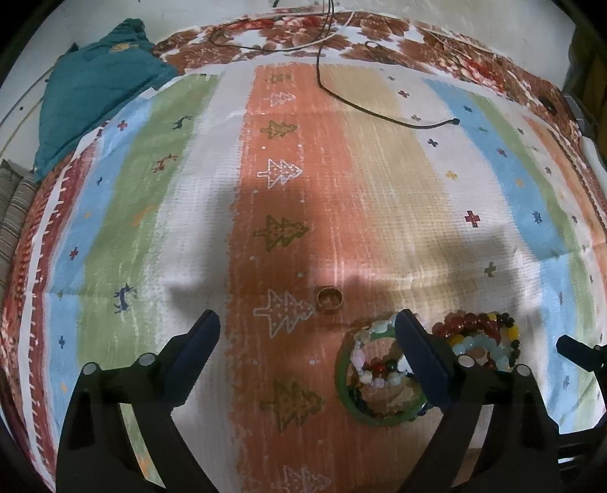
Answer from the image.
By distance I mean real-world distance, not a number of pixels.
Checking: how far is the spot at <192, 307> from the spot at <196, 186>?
Roughly 12 cm.

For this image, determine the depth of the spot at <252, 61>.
Maybe 33 cm.

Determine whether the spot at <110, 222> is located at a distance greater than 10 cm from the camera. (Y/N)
Y

